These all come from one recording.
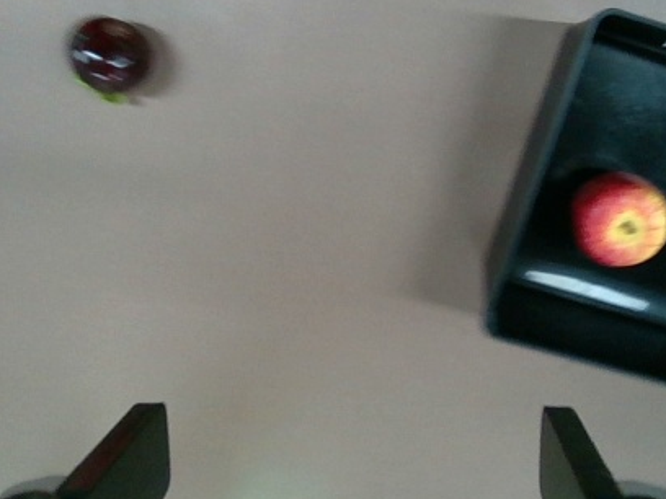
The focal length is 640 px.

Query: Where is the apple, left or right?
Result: Right.
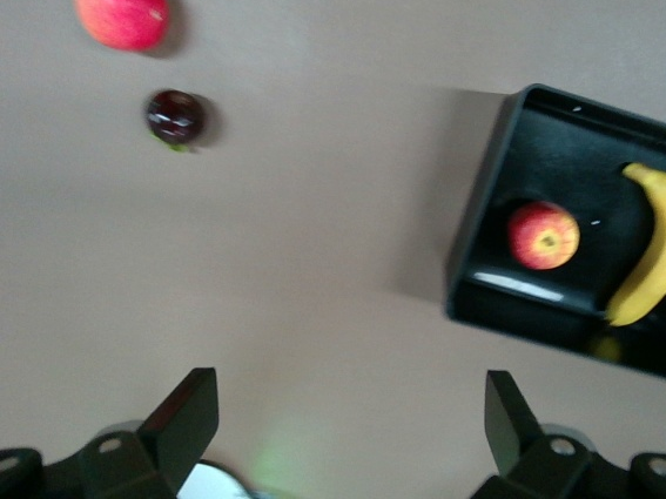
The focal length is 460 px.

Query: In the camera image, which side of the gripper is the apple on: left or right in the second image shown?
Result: Right.
